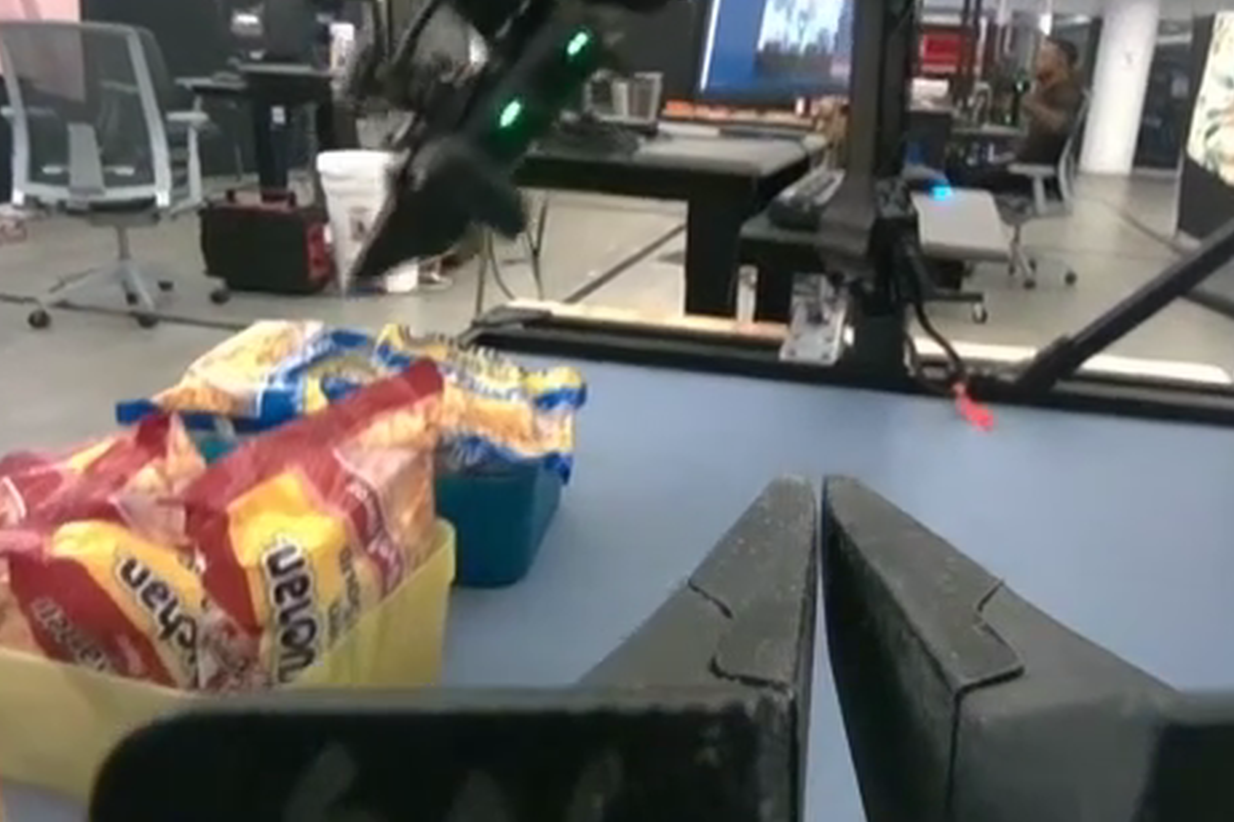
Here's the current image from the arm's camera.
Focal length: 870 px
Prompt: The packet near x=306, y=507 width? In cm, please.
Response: about 9.7 cm

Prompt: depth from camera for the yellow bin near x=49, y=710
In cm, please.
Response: about 28.8 cm

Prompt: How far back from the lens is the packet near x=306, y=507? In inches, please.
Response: about 11.3 in

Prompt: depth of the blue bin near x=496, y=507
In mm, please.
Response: about 426 mm

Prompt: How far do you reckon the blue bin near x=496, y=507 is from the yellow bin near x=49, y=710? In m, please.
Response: about 0.184 m

